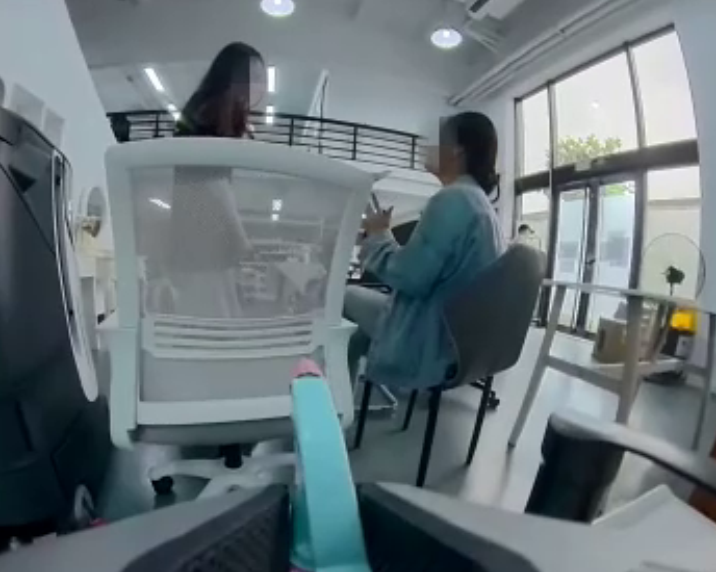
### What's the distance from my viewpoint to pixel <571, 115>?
About 4.259 m

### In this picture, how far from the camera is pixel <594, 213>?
About 3.980 m

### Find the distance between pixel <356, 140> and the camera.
About 5.676 m

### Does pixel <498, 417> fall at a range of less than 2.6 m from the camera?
Yes

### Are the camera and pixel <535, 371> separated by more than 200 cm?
No

